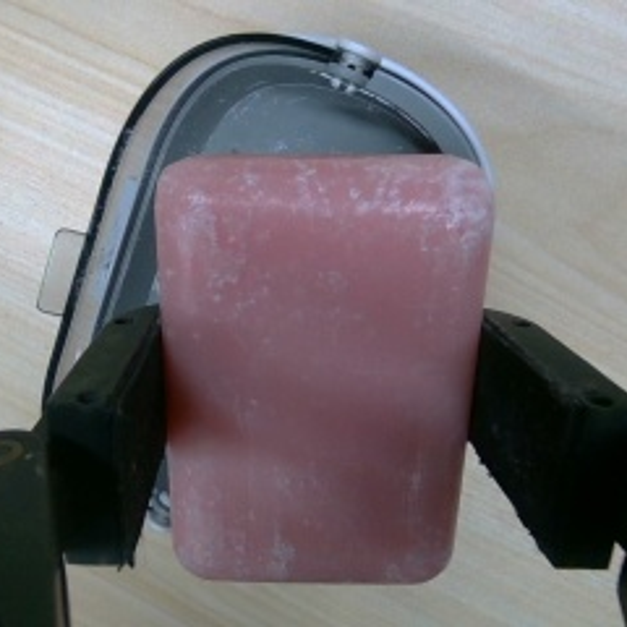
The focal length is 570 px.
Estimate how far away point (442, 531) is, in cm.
8.9
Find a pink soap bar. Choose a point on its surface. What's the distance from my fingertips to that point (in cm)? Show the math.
Where the fingertips would meet: pixel (310, 346), depth ≈ 11.2 cm
Pink soap bar: pixel (325, 249), depth ≈ 7.8 cm
Forward = object depth - fingertip depth = 7.8 - 11.2 = -3.4 cm
Right of the fingertips ≈ -0.1 cm
Down from the fingertips ≈ -1.5 cm
Straight-line distance = sqrt(forward^2 + right^2 + down^2) = sqrt((-3.4)^2 + (-0.1)^2 + (-1.5)^2) = 3.7 cm
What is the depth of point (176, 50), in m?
0.168
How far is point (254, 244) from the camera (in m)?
0.078
